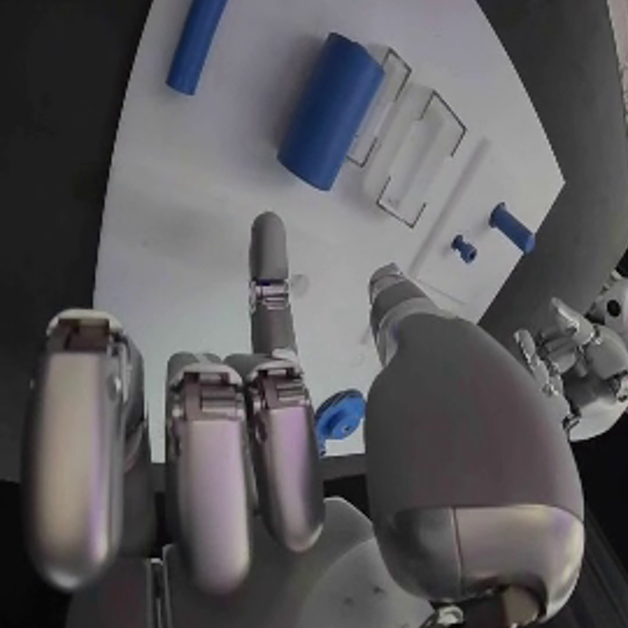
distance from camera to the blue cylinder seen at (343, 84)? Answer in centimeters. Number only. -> 12.7
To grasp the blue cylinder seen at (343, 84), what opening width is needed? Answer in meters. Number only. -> 0.030
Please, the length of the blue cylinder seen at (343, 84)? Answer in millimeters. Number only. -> 57
